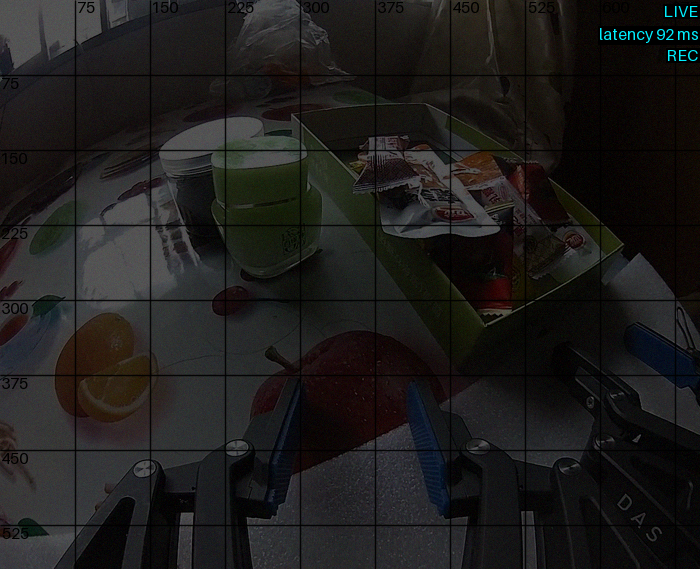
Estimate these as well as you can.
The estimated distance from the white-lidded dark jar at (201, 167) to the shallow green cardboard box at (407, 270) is 0.125 m.
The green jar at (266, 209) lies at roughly 0.139 m from the camera.
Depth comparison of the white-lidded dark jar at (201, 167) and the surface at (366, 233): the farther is the surface at (366, 233).
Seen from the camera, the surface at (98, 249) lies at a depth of 0.191 m.
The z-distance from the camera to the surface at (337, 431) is 0.116 m.
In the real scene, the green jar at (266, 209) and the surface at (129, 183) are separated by 0.240 m, point to point.
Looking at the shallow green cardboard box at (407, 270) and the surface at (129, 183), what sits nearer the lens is the shallow green cardboard box at (407, 270).
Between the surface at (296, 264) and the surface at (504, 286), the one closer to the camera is the surface at (504, 286).
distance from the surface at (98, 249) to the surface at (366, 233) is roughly 0.208 m
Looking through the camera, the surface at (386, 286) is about 0.168 m away.
